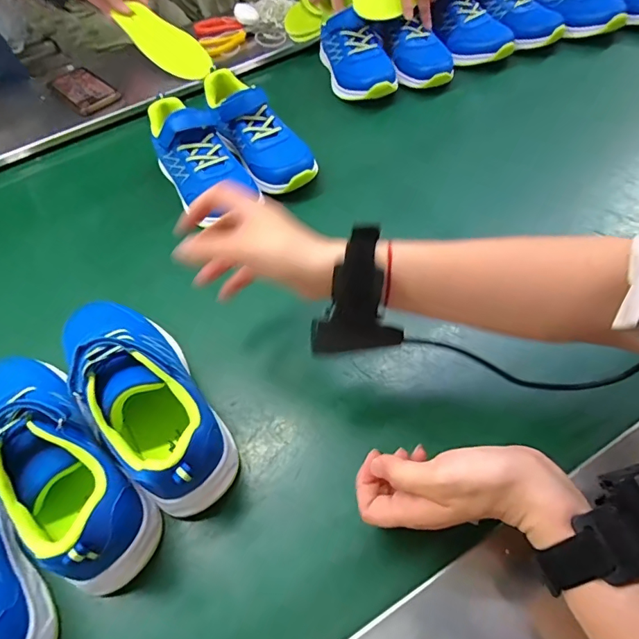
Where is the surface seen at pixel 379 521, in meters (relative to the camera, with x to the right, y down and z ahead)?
(0.041, 0.138, 0.305)

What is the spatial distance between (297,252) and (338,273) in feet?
0.11

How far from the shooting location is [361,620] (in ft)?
0.99

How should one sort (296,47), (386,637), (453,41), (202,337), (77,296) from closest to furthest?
(386,637) < (202,337) < (77,296) < (453,41) < (296,47)

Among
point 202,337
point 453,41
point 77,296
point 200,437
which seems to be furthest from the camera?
point 453,41

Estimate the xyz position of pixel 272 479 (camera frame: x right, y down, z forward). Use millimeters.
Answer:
(-40, 135, 377)

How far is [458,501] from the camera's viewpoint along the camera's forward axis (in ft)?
0.88

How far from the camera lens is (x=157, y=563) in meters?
0.36

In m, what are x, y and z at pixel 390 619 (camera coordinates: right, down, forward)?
(0.046, 0.196, 0.293)

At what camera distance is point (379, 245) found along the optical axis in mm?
320

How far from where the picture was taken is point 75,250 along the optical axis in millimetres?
588

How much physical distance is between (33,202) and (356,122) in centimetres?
48.3

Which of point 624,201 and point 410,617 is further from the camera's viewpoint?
point 624,201

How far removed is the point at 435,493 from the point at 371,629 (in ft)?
0.34

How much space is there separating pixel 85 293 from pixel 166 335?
16.9cm

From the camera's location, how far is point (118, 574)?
342 mm

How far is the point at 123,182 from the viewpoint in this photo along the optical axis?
0.62m

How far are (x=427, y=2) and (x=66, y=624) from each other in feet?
2.79

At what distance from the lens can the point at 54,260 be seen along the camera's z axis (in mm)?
583

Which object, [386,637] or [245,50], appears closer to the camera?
[386,637]

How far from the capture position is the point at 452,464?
0.890 feet

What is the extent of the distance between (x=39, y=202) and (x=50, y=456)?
16.78 inches
